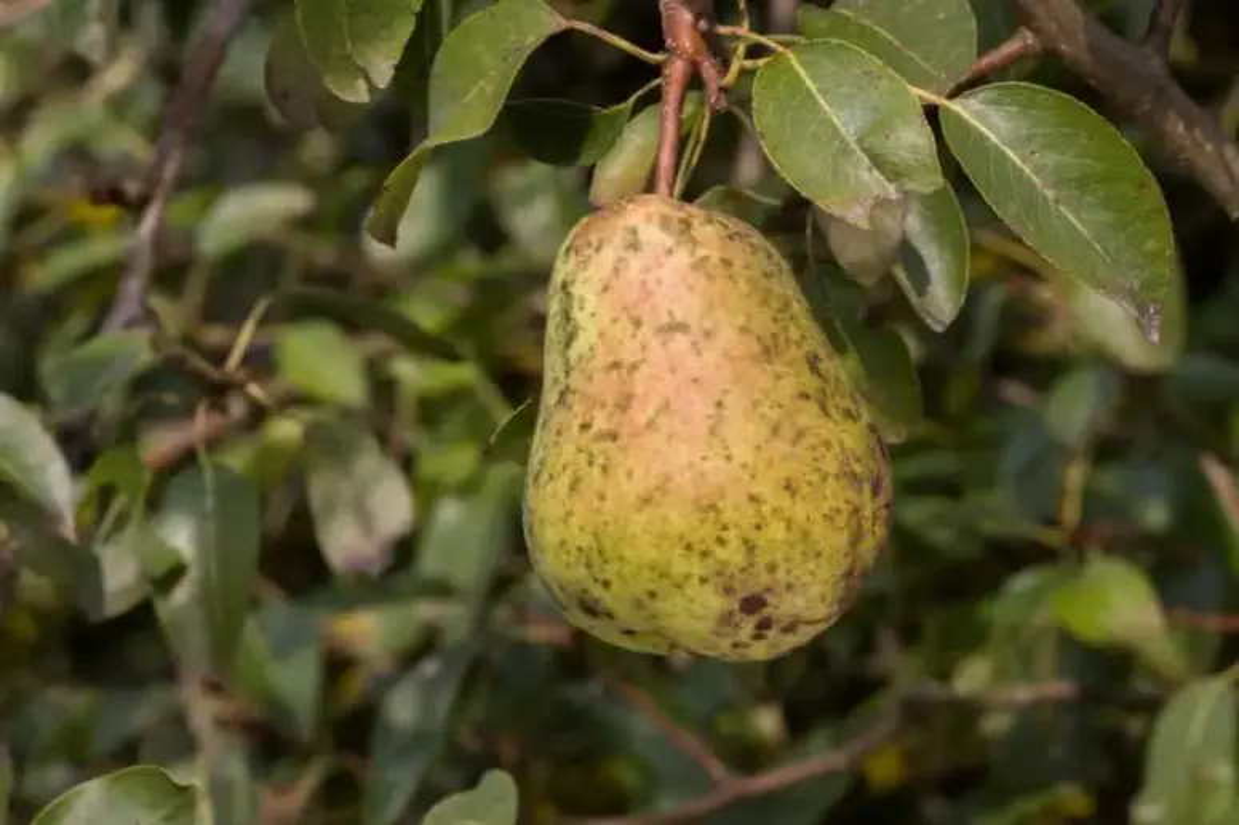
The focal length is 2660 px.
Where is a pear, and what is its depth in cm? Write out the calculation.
Pixel: (696, 442)
Endpoints: (638, 195), (747, 659)
Size in the image = √((747 - 638)² + (659 - 195)²) = 477 px
Physical size ≈ 9.1 cm
Distance = focal length · physical size / size in the image = 2660 · 9.1 / 477 = 50.7 cm
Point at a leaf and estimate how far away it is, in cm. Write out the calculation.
Pixel: (1070, 189)
Endpoints: (971, 93), (1169, 298)
Size in the image = √((1169 - 971)² + (298 - 93)²) = 285 px
Physical size ≈ 5.7 cm
Distance = focal length · physical size / size in the image = 2660 · 5.7 / 285 = 53.2 cm
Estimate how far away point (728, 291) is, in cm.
52.4
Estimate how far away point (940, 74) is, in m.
0.559
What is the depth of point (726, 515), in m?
0.493
